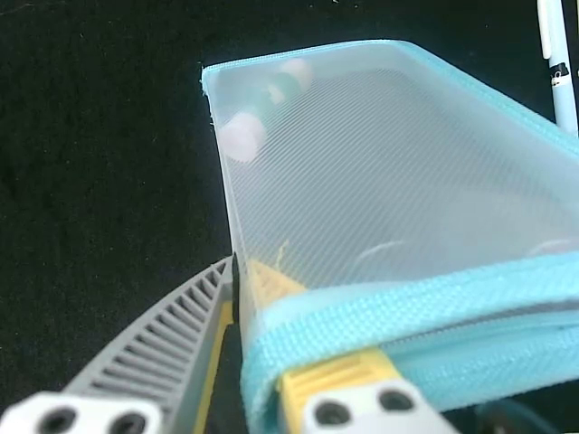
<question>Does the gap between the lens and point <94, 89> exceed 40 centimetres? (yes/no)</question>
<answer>No</answer>
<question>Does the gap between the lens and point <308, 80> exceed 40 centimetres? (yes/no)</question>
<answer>No</answer>
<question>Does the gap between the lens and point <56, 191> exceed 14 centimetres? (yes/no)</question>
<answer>Yes</answer>
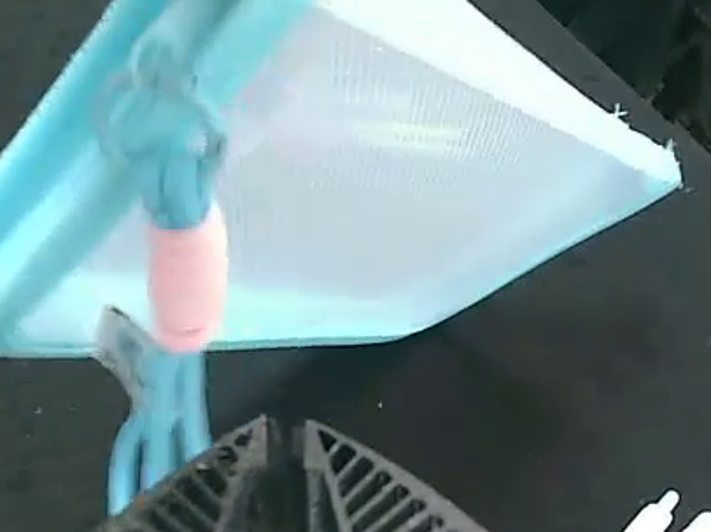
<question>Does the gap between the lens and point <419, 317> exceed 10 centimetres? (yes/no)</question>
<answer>Yes</answer>
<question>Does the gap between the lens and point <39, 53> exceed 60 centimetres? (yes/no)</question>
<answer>No</answer>
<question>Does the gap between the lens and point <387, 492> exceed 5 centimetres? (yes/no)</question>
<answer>Yes</answer>
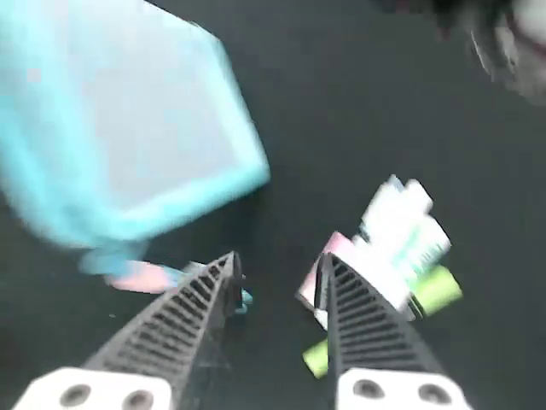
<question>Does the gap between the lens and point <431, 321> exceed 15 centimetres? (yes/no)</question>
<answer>Yes</answer>
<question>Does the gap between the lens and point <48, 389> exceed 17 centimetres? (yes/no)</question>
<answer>No</answer>
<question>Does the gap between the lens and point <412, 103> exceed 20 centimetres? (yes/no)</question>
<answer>Yes</answer>
